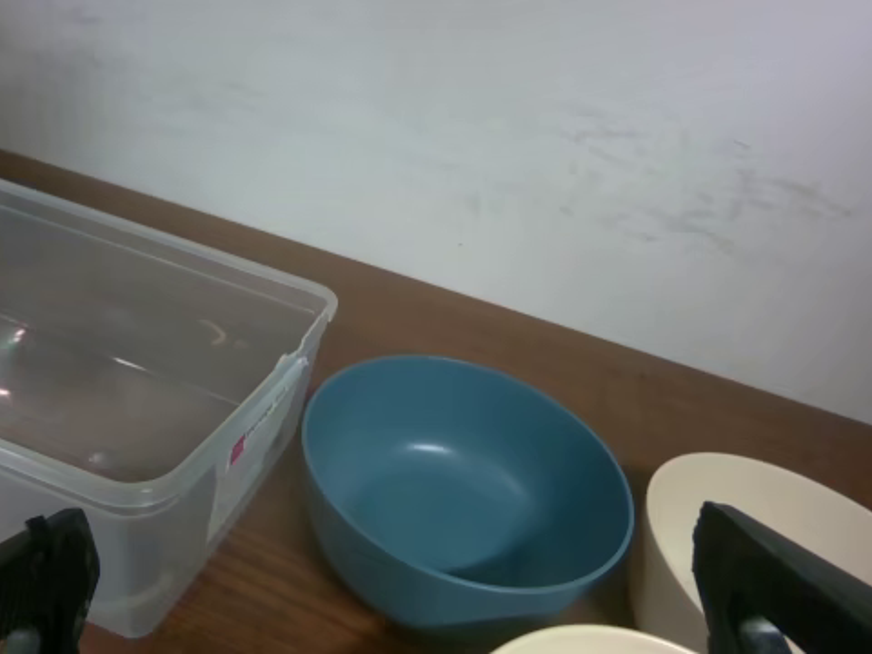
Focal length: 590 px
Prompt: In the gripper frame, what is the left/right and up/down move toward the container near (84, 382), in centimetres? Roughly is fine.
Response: left 19, then down 12

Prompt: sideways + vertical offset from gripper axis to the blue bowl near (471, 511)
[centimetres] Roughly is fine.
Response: right 5, then down 17

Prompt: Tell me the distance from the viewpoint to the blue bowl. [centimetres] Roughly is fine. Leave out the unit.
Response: 35

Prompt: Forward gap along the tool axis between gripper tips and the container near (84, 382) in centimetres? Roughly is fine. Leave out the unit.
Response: 25

